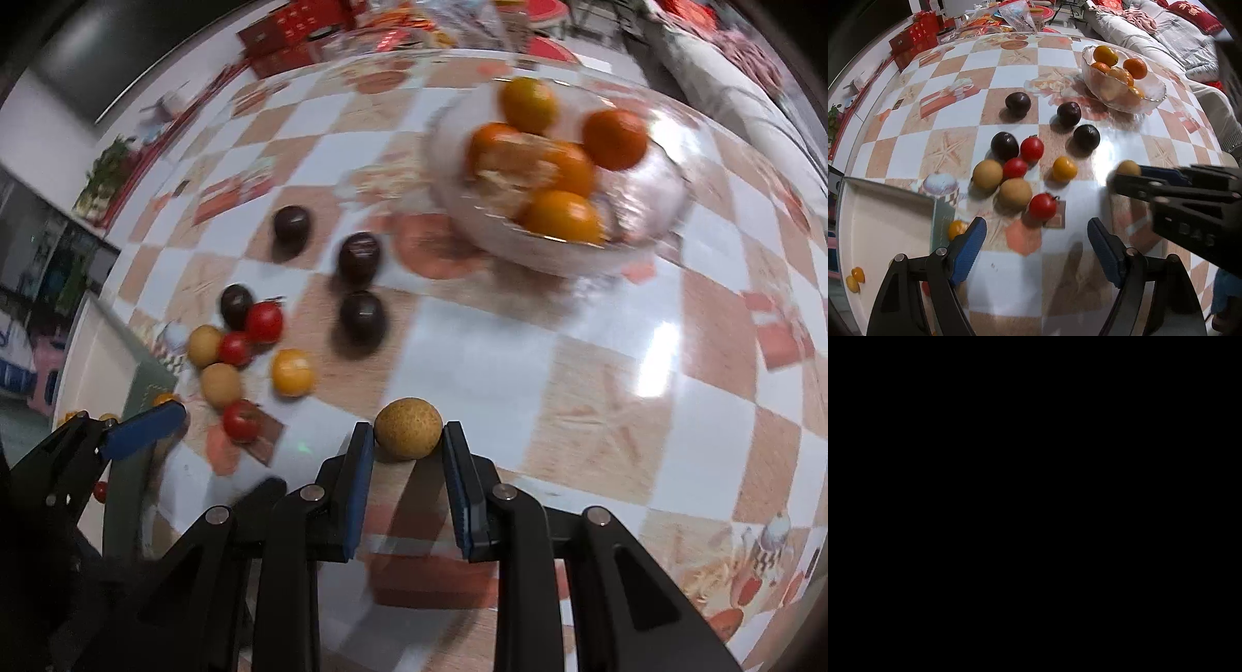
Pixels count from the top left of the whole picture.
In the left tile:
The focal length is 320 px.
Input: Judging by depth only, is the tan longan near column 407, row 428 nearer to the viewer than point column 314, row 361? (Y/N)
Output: Y
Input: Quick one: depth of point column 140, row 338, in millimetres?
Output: 202
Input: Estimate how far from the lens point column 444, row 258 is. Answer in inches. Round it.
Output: 6
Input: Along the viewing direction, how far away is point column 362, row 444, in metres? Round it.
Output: 0.10
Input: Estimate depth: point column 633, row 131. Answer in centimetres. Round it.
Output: 9
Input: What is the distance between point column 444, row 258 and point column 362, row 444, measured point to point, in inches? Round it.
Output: 4
